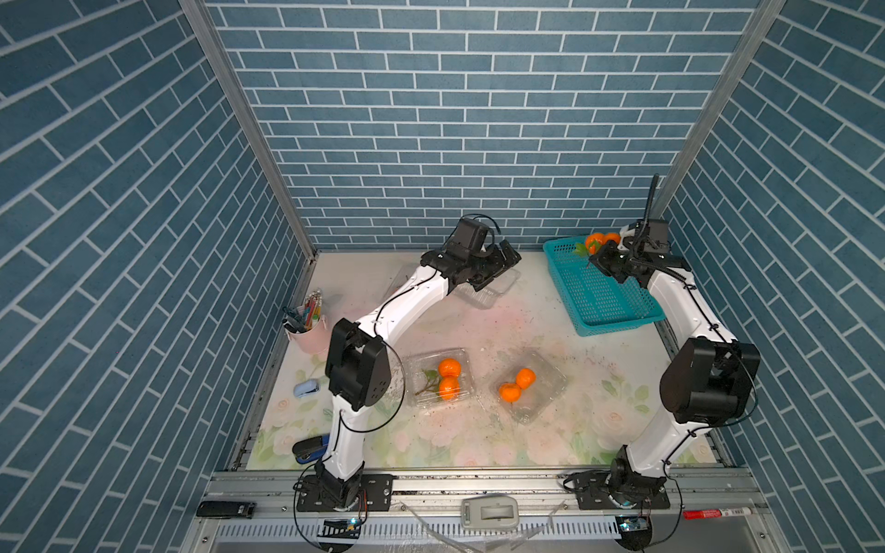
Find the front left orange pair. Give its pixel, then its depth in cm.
(445, 381), 87.2 cm
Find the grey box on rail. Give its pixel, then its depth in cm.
(480, 512), 70.6 cm
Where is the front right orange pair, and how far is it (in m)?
(525, 378), 0.882 m
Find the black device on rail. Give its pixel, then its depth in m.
(221, 510), 0.698 m
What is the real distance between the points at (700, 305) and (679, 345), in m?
0.077
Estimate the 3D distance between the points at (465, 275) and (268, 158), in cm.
71.3
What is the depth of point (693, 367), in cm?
48.2
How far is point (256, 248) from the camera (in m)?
0.950
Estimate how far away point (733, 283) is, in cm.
82.4
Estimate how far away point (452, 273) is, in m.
0.638
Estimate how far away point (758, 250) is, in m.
0.745
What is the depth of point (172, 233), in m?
0.663
